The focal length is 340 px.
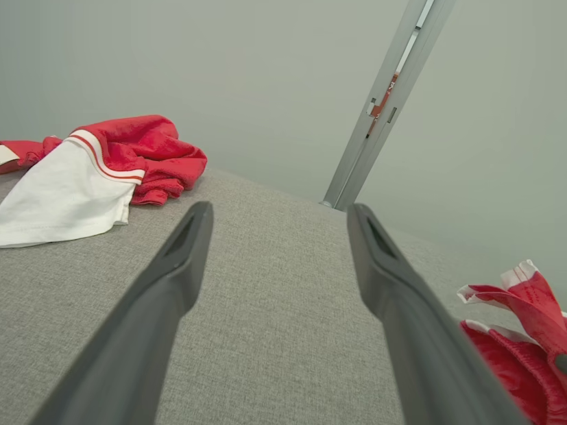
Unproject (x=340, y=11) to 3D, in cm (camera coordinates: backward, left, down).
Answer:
(-63.5, -11.2, -39.4)

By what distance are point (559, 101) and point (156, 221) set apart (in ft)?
2.65

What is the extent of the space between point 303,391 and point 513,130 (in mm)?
736

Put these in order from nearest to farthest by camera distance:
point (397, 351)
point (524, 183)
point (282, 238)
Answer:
1. point (397, 351)
2. point (282, 238)
3. point (524, 183)

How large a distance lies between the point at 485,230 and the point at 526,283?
0.61m

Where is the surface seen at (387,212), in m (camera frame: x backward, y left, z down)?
(-0.822, -0.250, 0.000)

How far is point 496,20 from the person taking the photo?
2.041ft

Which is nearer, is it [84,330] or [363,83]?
[84,330]

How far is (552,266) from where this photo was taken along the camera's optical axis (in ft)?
2.80

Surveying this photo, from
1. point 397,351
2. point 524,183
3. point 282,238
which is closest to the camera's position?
point 397,351

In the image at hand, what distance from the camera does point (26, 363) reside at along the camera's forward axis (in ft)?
0.62

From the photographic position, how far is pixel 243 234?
35.6cm

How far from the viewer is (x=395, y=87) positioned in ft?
2.28

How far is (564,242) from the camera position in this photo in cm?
82.1

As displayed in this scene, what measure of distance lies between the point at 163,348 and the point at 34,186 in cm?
26.8

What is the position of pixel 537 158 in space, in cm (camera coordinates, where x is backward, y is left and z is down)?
(-73.4, -55.3, -11.8)

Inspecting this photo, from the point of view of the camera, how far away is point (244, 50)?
679 mm

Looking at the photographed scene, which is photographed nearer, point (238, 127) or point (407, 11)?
point (407, 11)

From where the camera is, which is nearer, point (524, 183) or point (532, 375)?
point (532, 375)

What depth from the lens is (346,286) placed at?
1.109ft

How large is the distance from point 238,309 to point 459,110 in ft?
2.17

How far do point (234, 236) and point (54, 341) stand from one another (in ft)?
0.59

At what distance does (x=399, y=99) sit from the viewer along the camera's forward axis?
0.70 meters
